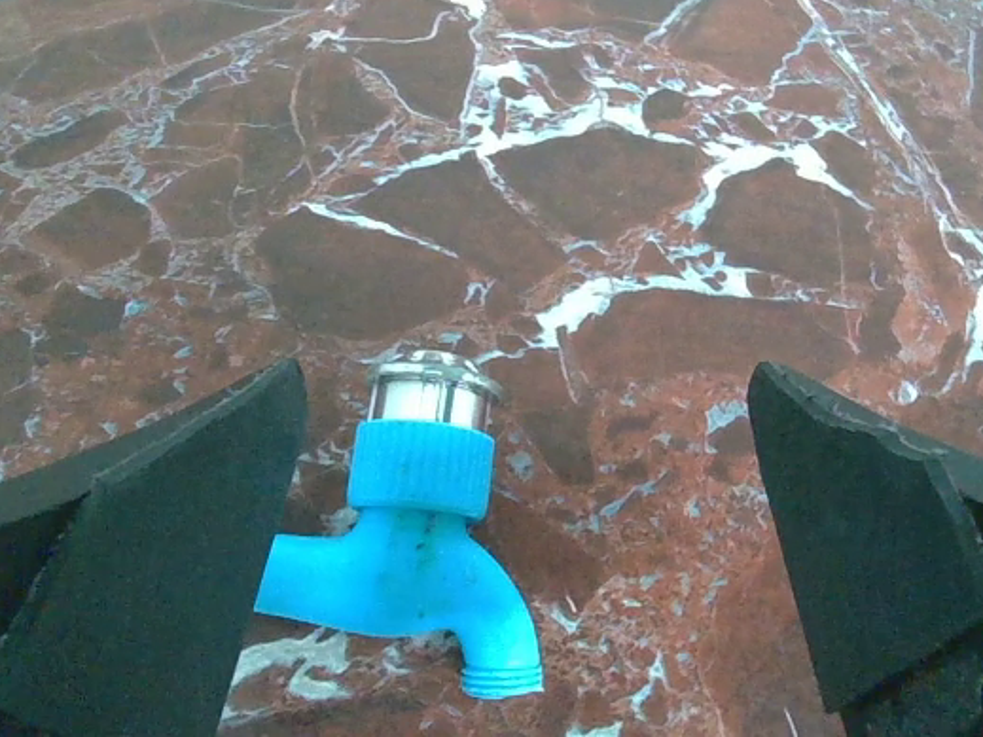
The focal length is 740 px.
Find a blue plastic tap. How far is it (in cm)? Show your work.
Pixel: (410, 531)
Opposite edges: (398, 637), (496, 387)
Size in pixels = √((496 - 398)² + (637 - 387)²) = 269 px
True size ≈ 6.6 cm
Depth = focal length × true size / size in pixels = 740 × 6.6 / 269 = 18.2 cm
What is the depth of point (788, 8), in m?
0.375
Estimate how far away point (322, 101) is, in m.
0.293
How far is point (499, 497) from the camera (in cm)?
21.8
